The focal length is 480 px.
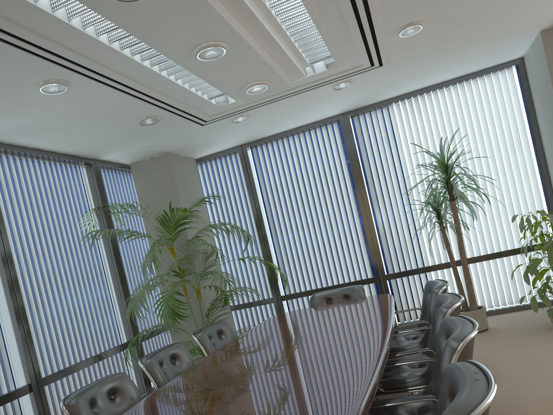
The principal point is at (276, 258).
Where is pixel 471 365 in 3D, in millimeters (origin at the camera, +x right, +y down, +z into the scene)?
(743, 408, 1818)

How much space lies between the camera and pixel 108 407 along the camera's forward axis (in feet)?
10.3

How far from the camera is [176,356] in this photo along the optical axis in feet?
13.4

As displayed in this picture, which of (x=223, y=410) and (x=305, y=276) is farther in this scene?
(x=305, y=276)

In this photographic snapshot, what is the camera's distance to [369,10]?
356 cm

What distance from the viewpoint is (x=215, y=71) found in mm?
3566

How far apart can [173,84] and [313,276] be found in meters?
3.62

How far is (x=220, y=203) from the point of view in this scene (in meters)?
7.22

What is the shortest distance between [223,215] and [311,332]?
3806mm

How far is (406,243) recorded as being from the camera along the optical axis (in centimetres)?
647

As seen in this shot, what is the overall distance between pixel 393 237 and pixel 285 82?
3.05 metres

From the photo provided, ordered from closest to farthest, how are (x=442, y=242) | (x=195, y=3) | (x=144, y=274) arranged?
(x=195, y=3) → (x=442, y=242) → (x=144, y=274)

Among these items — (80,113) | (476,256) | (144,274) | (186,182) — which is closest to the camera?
(80,113)

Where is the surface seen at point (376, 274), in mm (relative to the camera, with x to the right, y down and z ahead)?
(1357, 218, 6485)

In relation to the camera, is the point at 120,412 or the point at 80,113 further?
the point at 80,113

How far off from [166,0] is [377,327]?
2417mm

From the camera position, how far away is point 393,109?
6.32m

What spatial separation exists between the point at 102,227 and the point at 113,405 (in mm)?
3115

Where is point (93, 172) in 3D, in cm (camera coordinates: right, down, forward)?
(-222, -104, 579)

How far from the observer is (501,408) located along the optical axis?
3.35 metres

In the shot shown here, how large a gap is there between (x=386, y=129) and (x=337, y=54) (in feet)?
7.65

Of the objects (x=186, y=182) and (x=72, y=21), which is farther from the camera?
(x=186, y=182)

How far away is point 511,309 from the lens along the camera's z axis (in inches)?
238
